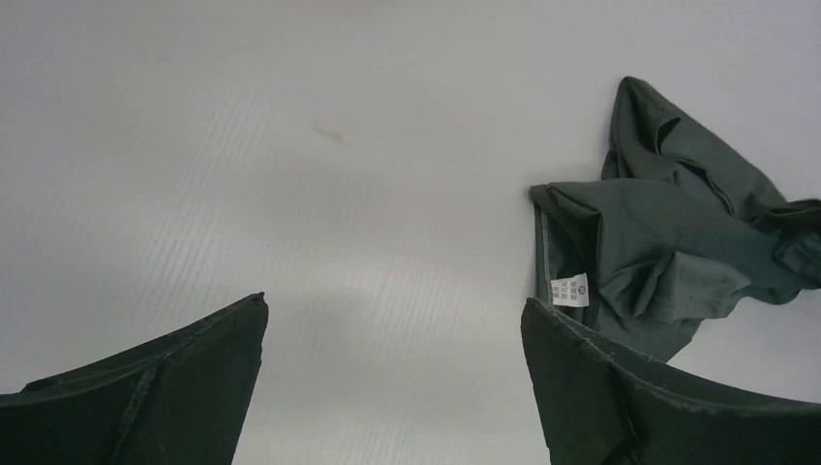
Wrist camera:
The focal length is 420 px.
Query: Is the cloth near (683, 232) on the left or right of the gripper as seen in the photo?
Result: Right
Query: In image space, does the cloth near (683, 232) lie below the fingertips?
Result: No
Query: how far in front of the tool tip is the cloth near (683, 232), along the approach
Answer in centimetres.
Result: About 15.0 cm
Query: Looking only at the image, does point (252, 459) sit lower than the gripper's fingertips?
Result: Yes
